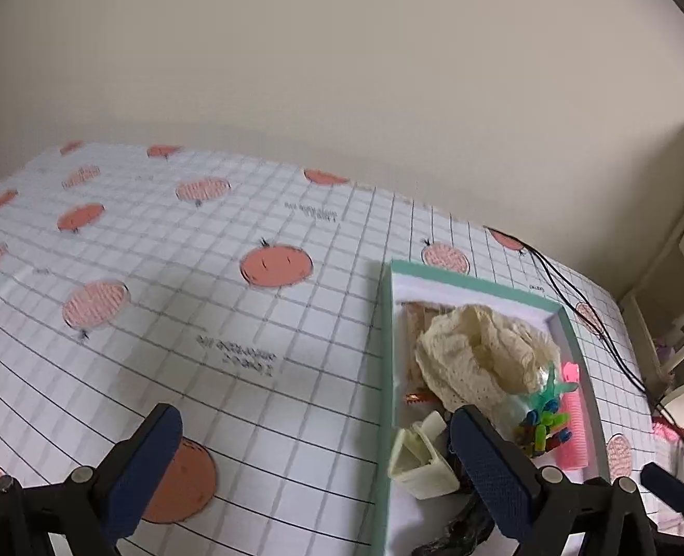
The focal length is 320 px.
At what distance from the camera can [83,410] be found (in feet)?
0.543

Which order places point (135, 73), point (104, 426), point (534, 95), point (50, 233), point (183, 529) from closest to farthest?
point (183, 529), point (104, 426), point (50, 233), point (534, 95), point (135, 73)

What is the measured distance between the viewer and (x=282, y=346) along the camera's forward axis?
0.247 metres

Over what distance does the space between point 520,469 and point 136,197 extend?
46.6cm

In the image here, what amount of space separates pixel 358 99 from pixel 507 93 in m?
0.222

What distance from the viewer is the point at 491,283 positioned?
31.4cm

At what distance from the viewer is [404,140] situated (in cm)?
44.7

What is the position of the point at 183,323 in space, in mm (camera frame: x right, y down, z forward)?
(-132, 36, 242)

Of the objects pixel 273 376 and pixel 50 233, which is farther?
pixel 50 233

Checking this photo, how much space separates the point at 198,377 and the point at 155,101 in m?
0.529

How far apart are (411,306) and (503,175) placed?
0.316 meters

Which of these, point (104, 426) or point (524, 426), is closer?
point (104, 426)

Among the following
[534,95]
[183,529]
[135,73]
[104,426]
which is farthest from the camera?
[135,73]

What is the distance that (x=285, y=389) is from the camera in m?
0.221

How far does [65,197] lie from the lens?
1.128 feet

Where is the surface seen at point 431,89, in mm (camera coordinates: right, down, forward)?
(132, -274, 391)

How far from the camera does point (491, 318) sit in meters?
0.222

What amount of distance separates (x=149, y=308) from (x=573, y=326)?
1.636ft

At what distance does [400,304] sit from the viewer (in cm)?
30.0

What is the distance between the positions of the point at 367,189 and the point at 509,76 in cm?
28.4

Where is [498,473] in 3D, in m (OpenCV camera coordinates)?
(0.047, 0.053, 0.071)

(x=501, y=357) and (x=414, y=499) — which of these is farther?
(x=501, y=357)

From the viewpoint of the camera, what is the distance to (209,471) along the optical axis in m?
0.166
